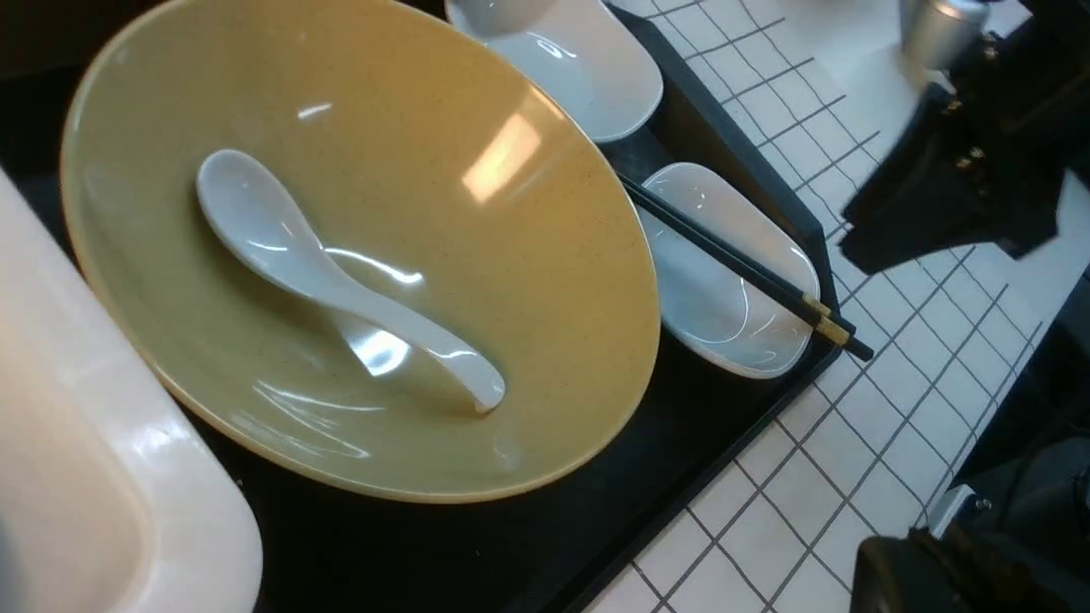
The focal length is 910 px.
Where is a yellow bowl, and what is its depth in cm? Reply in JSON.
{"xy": [450, 180], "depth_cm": 42.4}
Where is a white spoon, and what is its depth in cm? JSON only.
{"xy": [256, 219], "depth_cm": 36.8}
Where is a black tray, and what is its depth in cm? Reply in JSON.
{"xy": [418, 598], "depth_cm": 36.3}
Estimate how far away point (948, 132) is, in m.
0.378
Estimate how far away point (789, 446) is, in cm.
52.1
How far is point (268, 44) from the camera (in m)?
0.369
